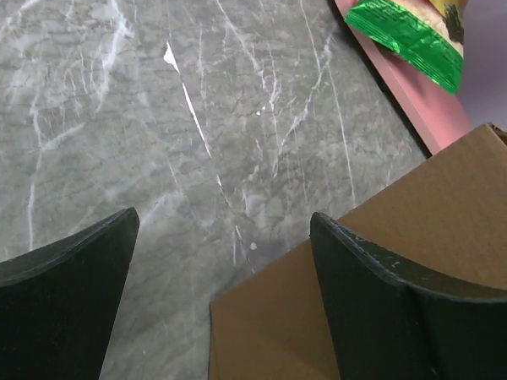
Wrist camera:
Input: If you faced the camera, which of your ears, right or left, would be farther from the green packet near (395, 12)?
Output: right
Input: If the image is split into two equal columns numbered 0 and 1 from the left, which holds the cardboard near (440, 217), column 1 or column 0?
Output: column 1
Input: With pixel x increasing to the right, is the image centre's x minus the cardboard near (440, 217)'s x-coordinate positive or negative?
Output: negative
